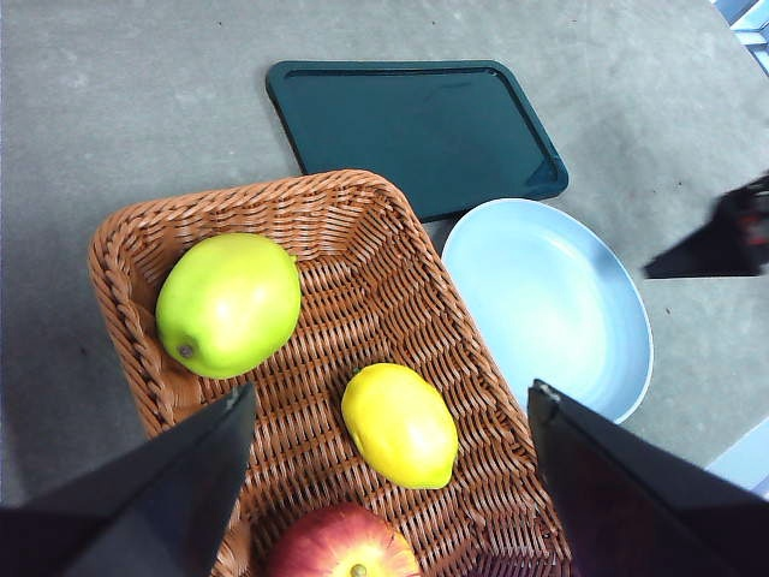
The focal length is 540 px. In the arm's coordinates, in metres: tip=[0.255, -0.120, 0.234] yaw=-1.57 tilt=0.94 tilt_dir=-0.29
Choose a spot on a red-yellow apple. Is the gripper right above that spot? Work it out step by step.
Red-yellow apple: pixel (343, 540)
Where the gripper would land: (252, 534)
Error right in the image ≈ 0.038 m
Error up in the image ≈ -0.006 m
Image right, in the arm's axes = (cos(yaw), sin(yaw)) = (cos(-1.57), sin(-1.57)) = (0.001, -1.000)
Image up, in the arm's axes = (-sin(yaw), cos(yaw)) = (1.000, 0.001)
Move = error right × image right + error up × image up = 0.038 × (0.001, -1.000) + (-0.006) × (1.000, 0.001) = (-0.006, -0.038) m
Target = tip + move = (0.255, -0.120) + (-0.006, -0.038) = (0.249, -0.158) m
Distance to move = √((-0.006)² + (-0.038)²) = 0.038 m
Lined up (within 0.02 m)? 0.038 ≥ 0.02, so no
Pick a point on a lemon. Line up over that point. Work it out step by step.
Lemon: pixel (399, 421)
Where the gripper would land: (252, 534)
Error right in the image ≈ 0.065 m
Error up in the image ≈ 0.053 m
Image right, in the arm's axes = (cos(yaw), sin(yaw)) = (cos(-1.57), sin(-1.57)) = (0.001, -1.000)
Image up, in the arm's axes = (-sin(yaw), cos(yaw)) = (1.000, 0.001)
Move = error right × image right + error up × image up = 0.065 × (0.001, -1.000) + 0.053 × (1.000, 0.001) = (0.053, -0.065) m
Target = tip + move = (0.255, -0.120) + (0.053, -0.065) = (0.308, -0.185) m
Distance to move = √(0.053² + (-0.065)²) = 0.084 m
Already lined up (within 0.02 m)? 0.084 ≥ 0.02, so no
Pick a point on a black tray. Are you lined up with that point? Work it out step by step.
Black tray: pixel (452, 131)
Where the gripper would land: (252, 534)
Error right in the image ≈ 0.140 m
Error up in the image ≈ 0.351 m
Image right, in the arm's axes = (cos(yaw), sin(yaw)) = (cos(-1.57), sin(-1.57)) = (0.001, -1.000)
Image up, in the arm's axes = (-sin(yaw), cos(yaw)) = (1.000, 0.001)
Move = error right × image right + error up × image up = 0.140 × (0.001, -1.000) + 0.351 × (1.000, 0.001) = (0.351, -0.140) m
Target = tip + move = (0.255, -0.120) + (0.351, -0.140) = (0.606, -0.260) m
Distance to move = √(0.351² + (-0.140)²) = 0.378 m
Lined up (within 0.02 m)? 0.378 ≥ 0.02, so no
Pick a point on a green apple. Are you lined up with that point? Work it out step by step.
Green apple: pixel (231, 295)
Where the gripper would land: (252, 534)
Error right in the image ≈ -0.035 m
Error up in the image ≈ 0.102 m
Image right, in the arm's axes = (cos(yaw), sin(yaw)) = (cos(-1.57), sin(-1.57)) = (0.001, -1.000)
Image up, in the arm's axes = (-sin(yaw), cos(yaw)) = (1.000, 0.001)
Move = error right × image right + error up × image up = -0.035 × (0.001, -1.000) + 0.102 × (1.000, 0.001) = (0.102, 0.035) m
Target = tip + move = (0.255, -0.120) + (0.102, 0.035) = (0.357, -0.085) m
Distance to move = √(0.102² + 0.035²) = 0.108 m
Lined up (within 0.02 m)? 0.108 ≥ 0.02, so no
